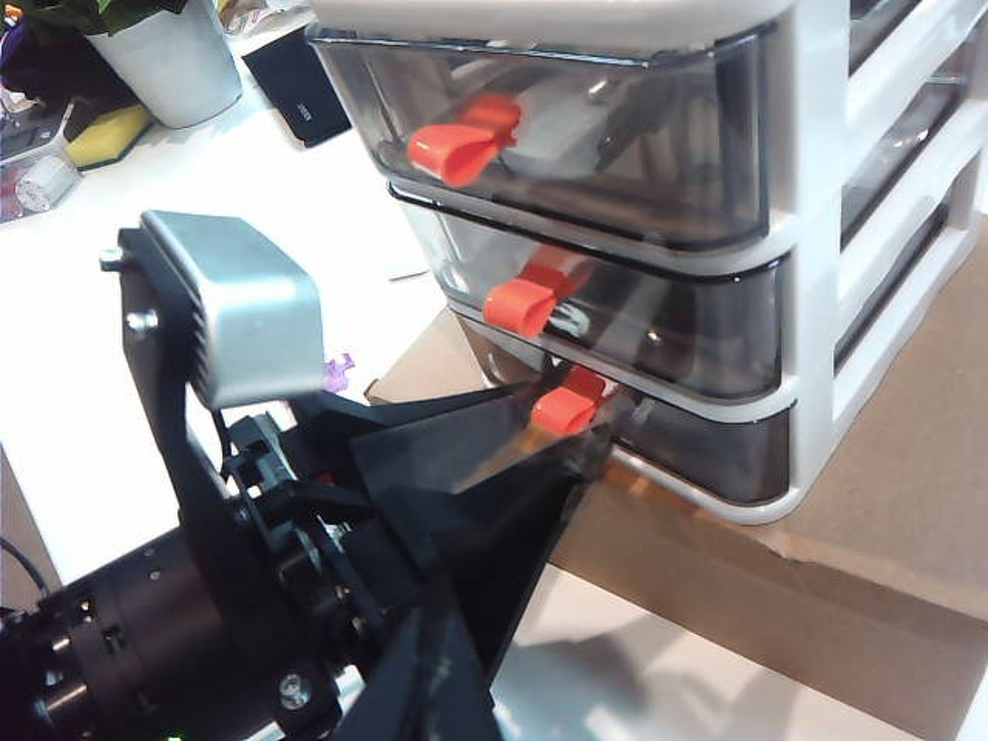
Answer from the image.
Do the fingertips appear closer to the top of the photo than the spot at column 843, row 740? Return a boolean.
true

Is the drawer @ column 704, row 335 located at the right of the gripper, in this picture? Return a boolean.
true

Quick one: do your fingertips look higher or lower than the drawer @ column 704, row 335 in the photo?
lower

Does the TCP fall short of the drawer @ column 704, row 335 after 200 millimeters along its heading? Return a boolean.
false

